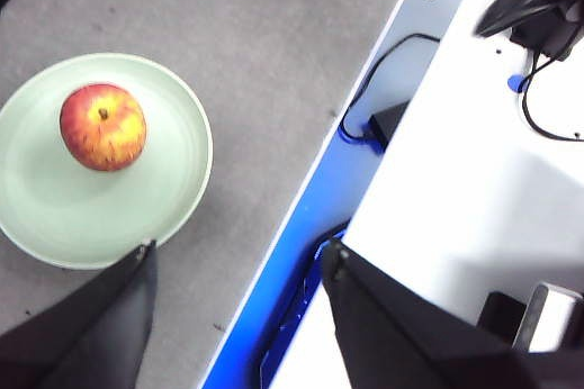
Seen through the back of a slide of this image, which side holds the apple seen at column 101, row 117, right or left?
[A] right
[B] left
A
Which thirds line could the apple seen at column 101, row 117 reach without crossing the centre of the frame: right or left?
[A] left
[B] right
A
